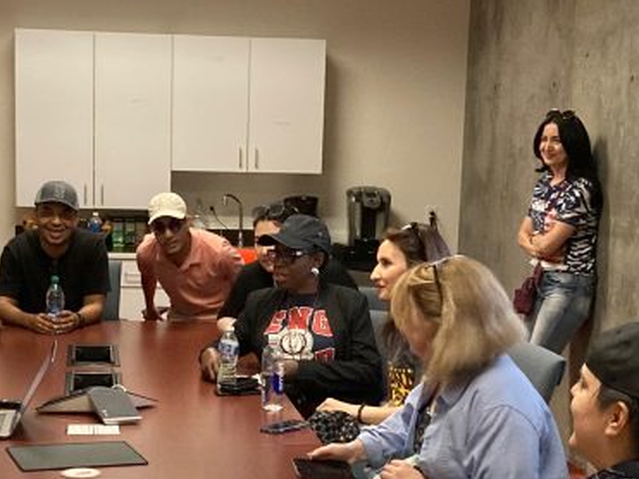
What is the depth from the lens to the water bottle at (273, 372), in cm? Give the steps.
Opposite edges: (270, 337), (273, 416)
Actual span parallel to the image plane ≈ 24.8 cm
Span in the image = √((273 − 270)² + (416 − 337)²) = 79 px
Focal length ≈ 1350 px
Distance from the camera = focal length × actual span / span in the image = 1350 × 24.8 / 79 = 423.8 cm
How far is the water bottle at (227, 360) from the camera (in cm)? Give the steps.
Opposite edges: (227, 330), (227, 388)
Actual span parallel to the image plane ≈ 18.9 cm
Span in the image = 388 − 330 = 58 px
Distance from the camera = focal length × actual span / span in the image = 1350 × 18.9 / 58 = 439.9 cm
